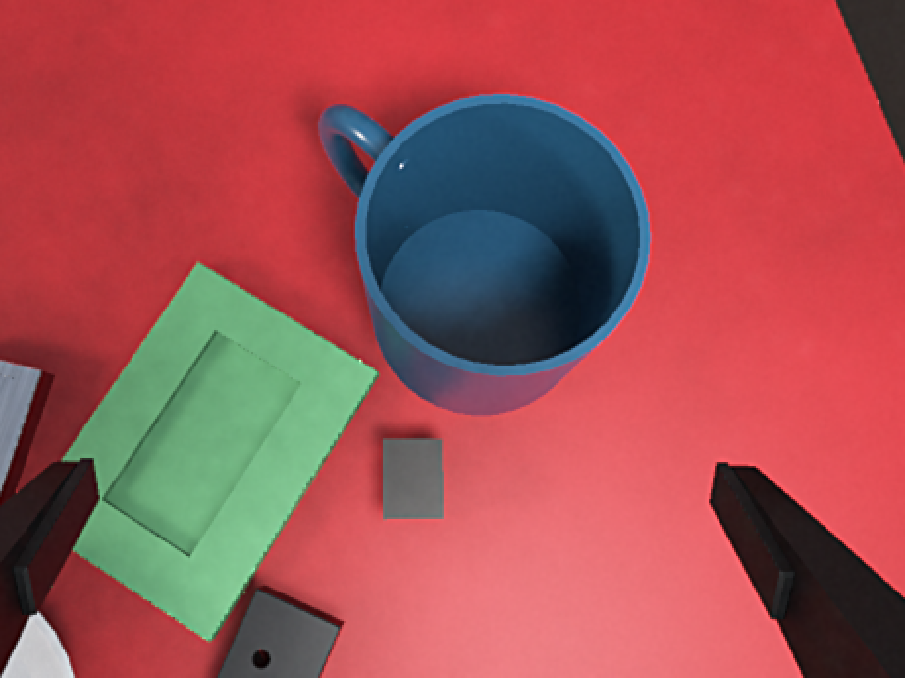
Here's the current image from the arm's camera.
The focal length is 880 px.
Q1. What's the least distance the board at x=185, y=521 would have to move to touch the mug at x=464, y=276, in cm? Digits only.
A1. 0.5

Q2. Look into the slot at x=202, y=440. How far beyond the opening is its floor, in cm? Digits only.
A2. 0.4

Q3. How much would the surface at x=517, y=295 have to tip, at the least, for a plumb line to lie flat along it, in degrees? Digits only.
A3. 90

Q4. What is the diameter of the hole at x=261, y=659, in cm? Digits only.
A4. 0.7

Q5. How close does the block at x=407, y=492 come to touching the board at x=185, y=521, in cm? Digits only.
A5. 1.6

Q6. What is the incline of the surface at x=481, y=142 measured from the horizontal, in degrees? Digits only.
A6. 90

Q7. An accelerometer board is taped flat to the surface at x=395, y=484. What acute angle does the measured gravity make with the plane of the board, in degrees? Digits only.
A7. 90

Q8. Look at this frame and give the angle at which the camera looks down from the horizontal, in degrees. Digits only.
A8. 78

